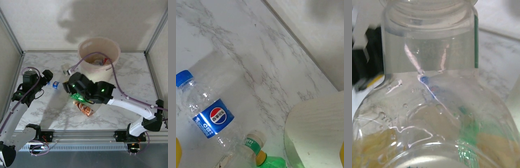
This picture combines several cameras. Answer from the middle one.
* **tool tip to the blue-labelled bottle at (208, 116) along axis:** 5.1 inches
* **the blue-labelled bottle at (208, 116) offset left or right:** left by 3.2 inches
